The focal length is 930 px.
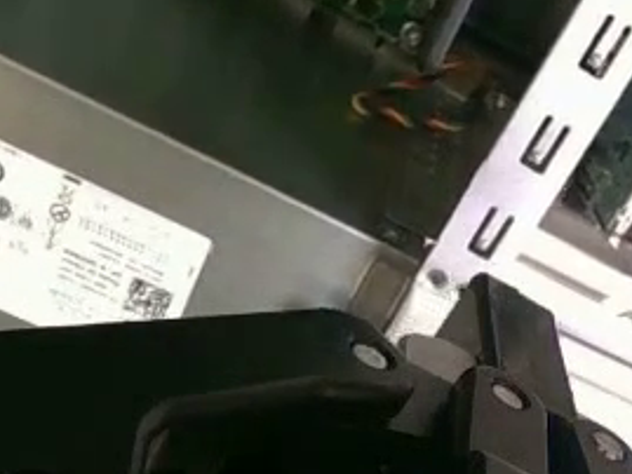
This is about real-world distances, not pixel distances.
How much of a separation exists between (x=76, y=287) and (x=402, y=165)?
0.297 ft

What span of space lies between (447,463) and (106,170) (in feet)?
0.453

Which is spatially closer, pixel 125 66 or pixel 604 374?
pixel 125 66

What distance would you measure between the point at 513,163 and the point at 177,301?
3.55 inches

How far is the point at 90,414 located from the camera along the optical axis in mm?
83

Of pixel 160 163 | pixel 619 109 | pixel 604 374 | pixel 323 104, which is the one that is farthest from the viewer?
pixel 604 374

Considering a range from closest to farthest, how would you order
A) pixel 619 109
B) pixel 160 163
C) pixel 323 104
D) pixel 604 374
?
1. pixel 160 163
2. pixel 323 104
3. pixel 619 109
4. pixel 604 374

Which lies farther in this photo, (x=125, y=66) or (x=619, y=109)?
(x=619, y=109)

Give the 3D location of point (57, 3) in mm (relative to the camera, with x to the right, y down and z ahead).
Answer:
(-62, -57, 251)

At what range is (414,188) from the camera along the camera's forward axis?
0.815 feet

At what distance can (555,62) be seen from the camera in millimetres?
177

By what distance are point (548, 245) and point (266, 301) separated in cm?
18.2

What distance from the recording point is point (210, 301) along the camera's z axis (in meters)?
0.229

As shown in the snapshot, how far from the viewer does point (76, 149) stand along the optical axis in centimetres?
21.9

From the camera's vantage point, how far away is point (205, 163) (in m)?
0.215

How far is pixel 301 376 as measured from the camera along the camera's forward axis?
0.102 meters

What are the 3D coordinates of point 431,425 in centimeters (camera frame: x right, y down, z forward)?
(1.4, 2.3, 11.0)

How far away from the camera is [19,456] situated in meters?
0.076

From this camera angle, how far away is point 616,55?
0.175 m

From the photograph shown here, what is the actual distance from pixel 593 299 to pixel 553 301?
0.056 feet

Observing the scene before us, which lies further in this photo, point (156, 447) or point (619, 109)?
point (619, 109)

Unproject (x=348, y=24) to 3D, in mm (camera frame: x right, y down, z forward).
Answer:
(13, -75, 345)

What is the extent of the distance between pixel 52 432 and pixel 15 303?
0.167 meters
